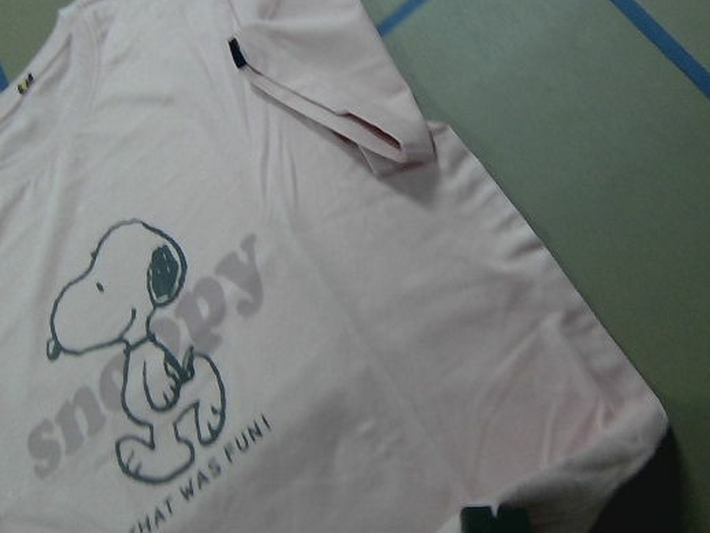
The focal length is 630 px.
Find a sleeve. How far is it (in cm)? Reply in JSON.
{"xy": [309, 47], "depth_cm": 42.3}
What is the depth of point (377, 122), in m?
0.402
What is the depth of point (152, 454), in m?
0.389
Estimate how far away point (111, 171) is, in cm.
46.1
